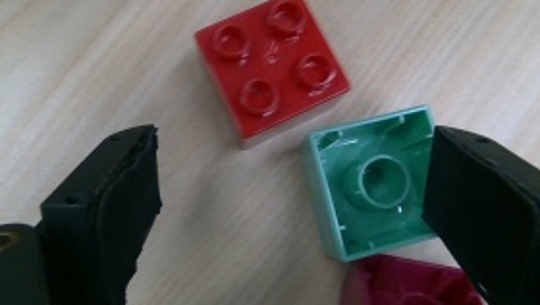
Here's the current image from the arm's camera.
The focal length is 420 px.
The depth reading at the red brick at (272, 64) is 10.9 cm.
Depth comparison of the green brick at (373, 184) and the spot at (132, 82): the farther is the spot at (132, 82).
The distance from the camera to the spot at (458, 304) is 10.3 cm.
